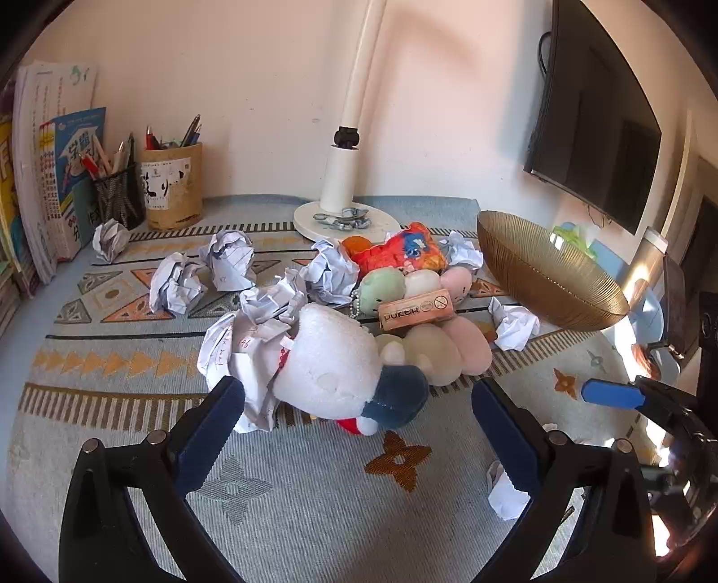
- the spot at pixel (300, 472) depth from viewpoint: 13.5 cm
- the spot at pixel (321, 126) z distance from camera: 38.6 cm
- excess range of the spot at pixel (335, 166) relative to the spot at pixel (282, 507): 25.0 cm
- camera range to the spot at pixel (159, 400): 14.6 cm
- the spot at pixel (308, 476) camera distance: 13.4 cm
